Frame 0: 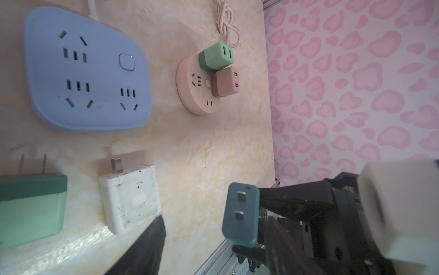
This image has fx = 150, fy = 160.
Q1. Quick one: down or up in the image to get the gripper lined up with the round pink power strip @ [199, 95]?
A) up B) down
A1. A

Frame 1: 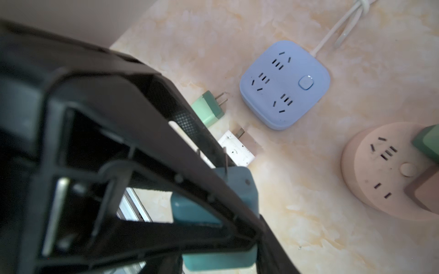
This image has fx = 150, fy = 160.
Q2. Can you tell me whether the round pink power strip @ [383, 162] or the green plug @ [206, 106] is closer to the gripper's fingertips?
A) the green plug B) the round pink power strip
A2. A

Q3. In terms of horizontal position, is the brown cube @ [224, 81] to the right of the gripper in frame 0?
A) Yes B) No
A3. A

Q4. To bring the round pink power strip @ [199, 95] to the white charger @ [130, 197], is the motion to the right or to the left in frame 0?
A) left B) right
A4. A

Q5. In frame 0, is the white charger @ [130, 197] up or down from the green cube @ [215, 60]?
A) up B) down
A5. B

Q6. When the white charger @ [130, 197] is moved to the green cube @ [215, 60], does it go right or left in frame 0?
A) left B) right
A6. B

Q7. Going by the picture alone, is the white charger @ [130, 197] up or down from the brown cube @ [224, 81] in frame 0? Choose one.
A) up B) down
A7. B

